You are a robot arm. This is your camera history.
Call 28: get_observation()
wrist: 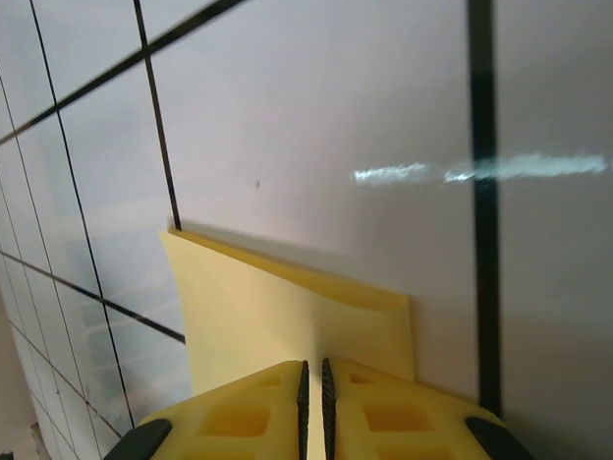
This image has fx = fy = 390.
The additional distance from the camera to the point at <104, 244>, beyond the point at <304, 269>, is 4 inches.
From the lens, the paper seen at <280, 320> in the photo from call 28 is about 4 inches away.
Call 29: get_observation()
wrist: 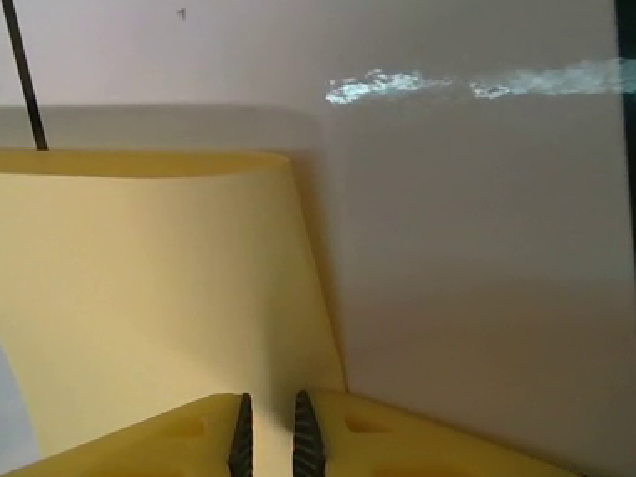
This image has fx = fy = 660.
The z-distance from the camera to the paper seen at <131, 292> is 4 inches.
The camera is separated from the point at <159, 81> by 4 inches.
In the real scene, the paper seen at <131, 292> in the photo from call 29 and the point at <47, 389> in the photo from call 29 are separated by 2 inches, point to point.
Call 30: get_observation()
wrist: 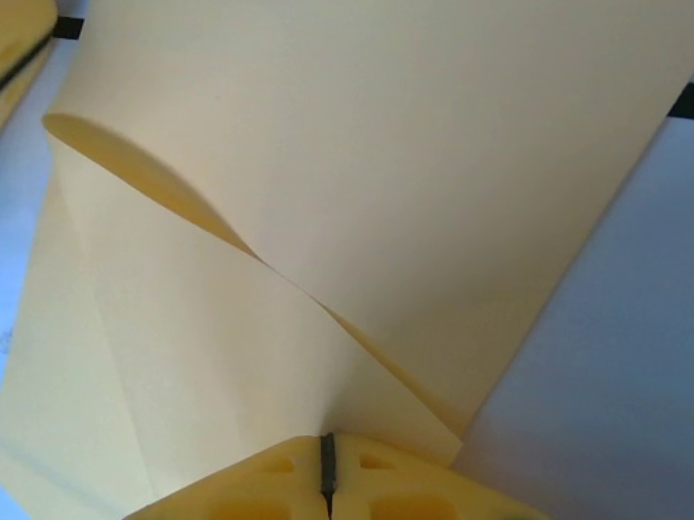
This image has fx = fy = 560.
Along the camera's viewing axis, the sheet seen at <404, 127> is 3 inches out.
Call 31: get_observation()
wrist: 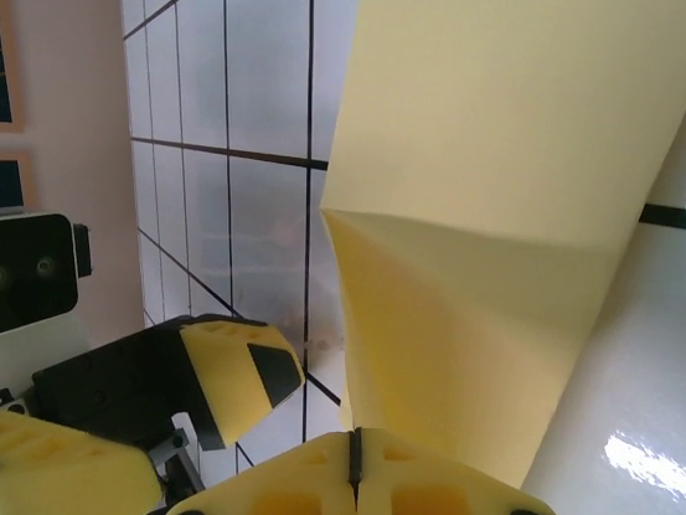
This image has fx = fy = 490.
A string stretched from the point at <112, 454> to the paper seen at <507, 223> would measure 5 inches.
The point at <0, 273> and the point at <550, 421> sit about 7 inches from each other.
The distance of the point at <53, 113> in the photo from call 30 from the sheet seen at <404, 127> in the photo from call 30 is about 3 inches.
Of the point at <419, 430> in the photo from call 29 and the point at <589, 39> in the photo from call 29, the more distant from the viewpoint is the point at <419, 430> in the photo from call 29.
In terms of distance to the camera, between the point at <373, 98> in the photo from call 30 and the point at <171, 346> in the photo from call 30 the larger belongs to the point at <171, 346> in the photo from call 30.
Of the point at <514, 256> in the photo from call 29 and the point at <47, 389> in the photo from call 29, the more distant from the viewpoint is the point at <47, 389> in the photo from call 29.
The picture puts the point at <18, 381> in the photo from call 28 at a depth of 23 inches.
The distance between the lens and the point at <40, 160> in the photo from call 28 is 9 inches.
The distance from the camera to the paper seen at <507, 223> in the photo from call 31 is 5 inches.
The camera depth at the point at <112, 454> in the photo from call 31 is 5 inches.
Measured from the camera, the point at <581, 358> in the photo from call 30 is 3 inches away.
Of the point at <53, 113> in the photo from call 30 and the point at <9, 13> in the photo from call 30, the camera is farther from the point at <53, 113> in the photo from call 30.
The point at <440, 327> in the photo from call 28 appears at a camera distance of 3 inches.
